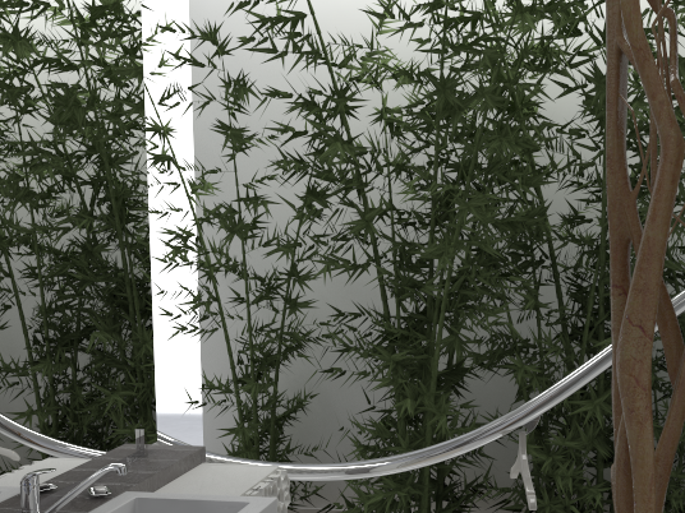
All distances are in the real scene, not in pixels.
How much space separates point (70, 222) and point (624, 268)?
1.41m

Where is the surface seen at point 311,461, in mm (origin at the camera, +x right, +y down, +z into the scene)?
(-174, 1144, 6281)

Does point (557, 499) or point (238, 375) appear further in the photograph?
point (238, 375)

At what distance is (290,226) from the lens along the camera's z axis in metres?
6.24

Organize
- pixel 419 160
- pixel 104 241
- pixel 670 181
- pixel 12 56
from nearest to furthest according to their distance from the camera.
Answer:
1. pixel 670 181
2. pixel 12 56
3. pixel 104 241
4. pixel 419 160

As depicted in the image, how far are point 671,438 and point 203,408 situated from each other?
4.75 meters

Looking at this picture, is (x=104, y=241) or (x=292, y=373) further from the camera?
(x=292, y=373)

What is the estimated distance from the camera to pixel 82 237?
286cm

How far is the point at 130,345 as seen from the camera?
3112 millimetres

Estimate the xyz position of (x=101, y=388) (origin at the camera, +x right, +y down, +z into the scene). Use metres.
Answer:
(-0.62, 0.34, 2.94)

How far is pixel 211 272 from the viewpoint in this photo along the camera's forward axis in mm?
5891

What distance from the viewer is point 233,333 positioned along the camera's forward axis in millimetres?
6358

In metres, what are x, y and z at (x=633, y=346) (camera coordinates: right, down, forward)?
(0.49, 0.15, 1.88)

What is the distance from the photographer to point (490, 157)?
533 centimetres

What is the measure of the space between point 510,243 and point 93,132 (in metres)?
2.69

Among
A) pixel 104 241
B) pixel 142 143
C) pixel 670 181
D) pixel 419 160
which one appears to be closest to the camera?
pixel 670 181

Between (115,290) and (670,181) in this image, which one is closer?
(670,181)

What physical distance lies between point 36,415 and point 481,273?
278 cm

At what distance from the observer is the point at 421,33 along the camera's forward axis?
601 cm

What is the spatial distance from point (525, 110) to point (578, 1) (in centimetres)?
58

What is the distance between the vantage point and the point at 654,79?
1.82 m

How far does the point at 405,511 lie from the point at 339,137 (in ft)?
5.74

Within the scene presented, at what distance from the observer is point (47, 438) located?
2.67 metres
